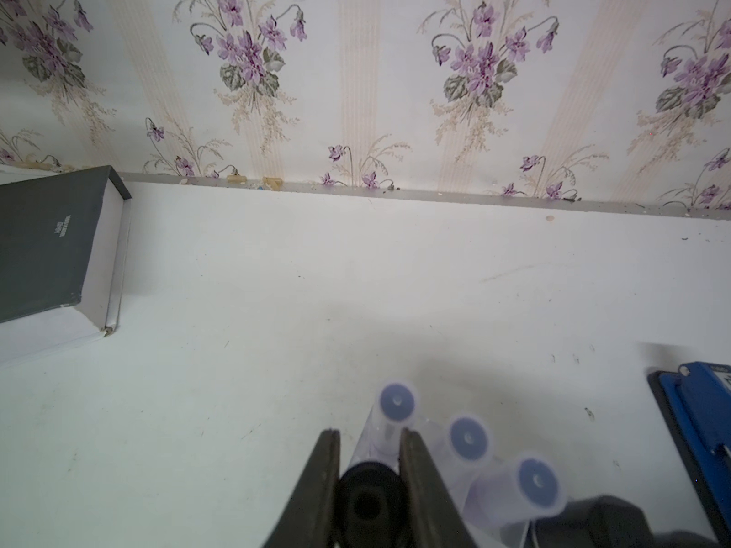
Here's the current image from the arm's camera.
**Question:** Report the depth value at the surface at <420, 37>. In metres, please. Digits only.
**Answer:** 0.292

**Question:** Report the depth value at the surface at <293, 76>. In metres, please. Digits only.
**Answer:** 0.320

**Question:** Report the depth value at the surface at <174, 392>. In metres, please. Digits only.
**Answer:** 0.217

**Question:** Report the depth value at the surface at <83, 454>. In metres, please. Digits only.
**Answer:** 0.192

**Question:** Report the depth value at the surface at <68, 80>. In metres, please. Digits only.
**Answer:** 0.333

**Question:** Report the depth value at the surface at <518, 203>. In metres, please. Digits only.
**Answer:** 0.382

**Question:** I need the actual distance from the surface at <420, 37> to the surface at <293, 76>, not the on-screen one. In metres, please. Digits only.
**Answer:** 0.132

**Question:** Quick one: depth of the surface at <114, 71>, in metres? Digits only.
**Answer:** 0.324

